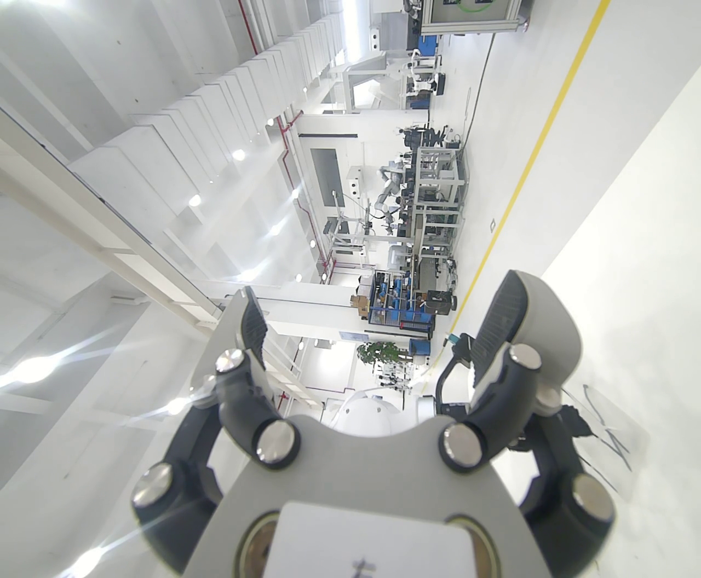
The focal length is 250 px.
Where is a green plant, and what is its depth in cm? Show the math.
Position in the image: (380, 350)
Edge pixels: (356, 354), (404, 350)
Size in the image = √((404 - 356)² + (354 - 350)²) = 48 px
True size ≈ 122.2 cm
Depth = focal length × true size / size in the image = 250 × 122.2 / 48 = 636.5 cm
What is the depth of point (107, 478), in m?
4.405
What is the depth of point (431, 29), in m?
2.196
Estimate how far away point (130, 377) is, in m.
4.732
